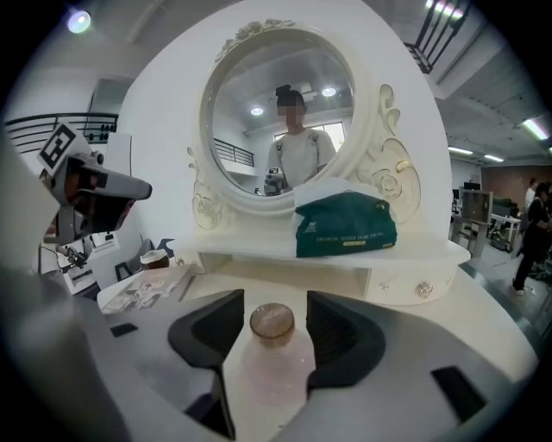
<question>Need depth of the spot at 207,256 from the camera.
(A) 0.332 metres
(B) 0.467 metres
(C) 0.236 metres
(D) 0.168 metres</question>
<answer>A</answer>
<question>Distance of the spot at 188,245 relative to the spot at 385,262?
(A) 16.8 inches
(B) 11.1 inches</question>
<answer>A</answer>
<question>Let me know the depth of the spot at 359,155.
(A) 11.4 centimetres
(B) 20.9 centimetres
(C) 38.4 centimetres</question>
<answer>B</answer>
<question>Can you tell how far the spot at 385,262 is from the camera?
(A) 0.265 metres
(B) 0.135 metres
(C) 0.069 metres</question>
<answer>B</answer>
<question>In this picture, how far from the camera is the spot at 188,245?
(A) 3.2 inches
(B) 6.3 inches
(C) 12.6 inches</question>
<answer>C</answer>
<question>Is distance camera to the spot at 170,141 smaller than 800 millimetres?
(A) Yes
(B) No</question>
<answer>A</answer>
